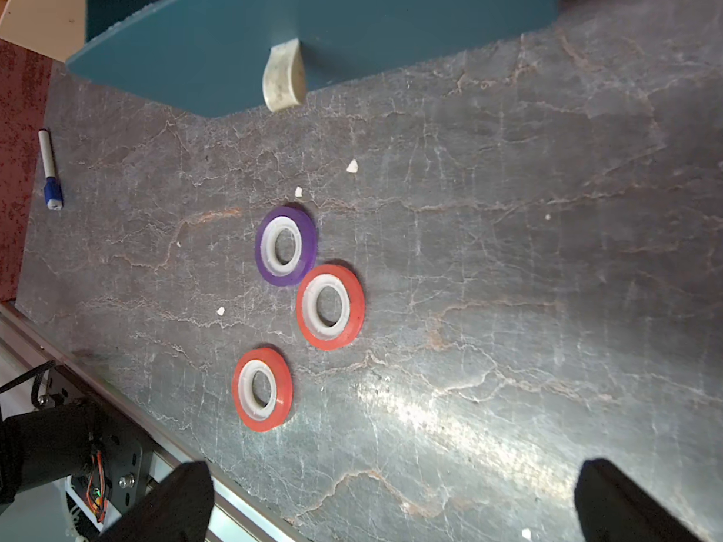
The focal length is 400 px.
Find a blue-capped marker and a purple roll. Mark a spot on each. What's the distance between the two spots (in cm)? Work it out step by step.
Blue-capped marker: at (43, 133), depth ≈ 49.7 cm
Purple roll: at (286, 219), depth ≈ 28.2 cm
Gap in the image plane ≈ 38.0 cm
Depth gap = 49.7 − 28.2 = 21.5 cm
Distance = √(gap in the image plane² + depth gap²) = √(38.0² + 21.5²) = 43.7 cm
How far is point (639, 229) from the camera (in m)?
0.181
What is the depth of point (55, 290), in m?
0.474
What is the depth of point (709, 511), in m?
0.164
